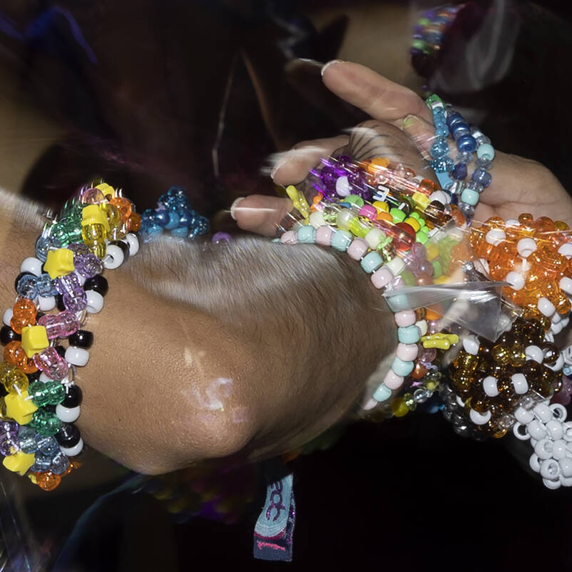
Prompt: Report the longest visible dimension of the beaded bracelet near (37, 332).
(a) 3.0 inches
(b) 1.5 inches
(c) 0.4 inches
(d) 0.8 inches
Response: (a) 3.0 inches

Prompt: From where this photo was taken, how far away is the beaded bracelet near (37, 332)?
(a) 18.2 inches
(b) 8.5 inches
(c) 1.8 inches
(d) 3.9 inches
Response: (b) 8.5 inches

